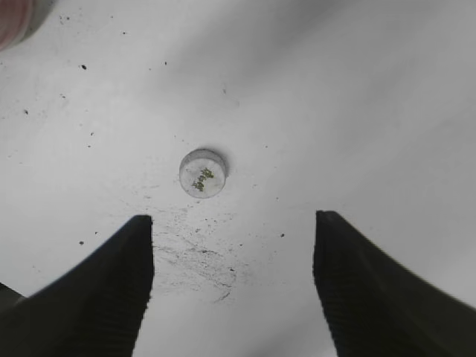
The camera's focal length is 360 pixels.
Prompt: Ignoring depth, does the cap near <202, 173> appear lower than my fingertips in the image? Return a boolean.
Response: false

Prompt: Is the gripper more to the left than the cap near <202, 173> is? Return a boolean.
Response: false

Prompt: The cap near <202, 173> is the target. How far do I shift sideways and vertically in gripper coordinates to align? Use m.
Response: left 0.019; down 0.023

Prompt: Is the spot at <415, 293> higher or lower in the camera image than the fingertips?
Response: lower

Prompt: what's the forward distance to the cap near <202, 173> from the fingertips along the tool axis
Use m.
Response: 0.100

